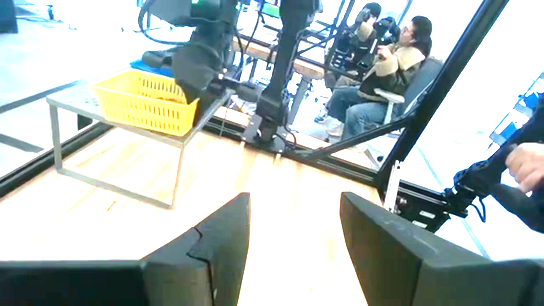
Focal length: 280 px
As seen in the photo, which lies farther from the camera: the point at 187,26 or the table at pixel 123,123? table at pixel 123,123
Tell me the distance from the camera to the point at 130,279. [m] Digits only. 0.03
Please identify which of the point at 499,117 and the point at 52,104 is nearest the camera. point at 52,104
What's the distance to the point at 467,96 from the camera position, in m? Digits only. 3.82
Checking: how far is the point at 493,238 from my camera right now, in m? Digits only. 2.39
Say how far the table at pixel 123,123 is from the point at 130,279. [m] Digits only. 0.46
